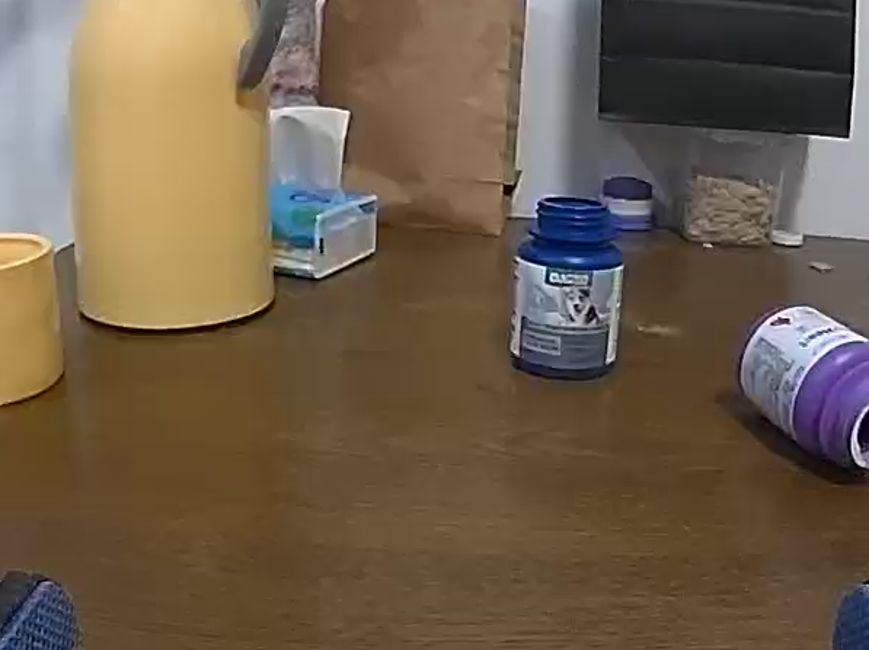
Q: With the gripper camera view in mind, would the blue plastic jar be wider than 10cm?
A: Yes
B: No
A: B
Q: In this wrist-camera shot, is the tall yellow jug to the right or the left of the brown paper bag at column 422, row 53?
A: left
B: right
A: A
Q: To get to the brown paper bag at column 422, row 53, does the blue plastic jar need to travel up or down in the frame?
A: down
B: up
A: B
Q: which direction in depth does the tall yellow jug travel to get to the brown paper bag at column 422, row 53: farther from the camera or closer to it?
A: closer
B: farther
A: B
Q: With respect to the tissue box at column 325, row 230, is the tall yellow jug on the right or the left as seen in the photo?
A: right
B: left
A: B
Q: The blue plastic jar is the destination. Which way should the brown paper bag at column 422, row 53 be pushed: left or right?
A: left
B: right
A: B
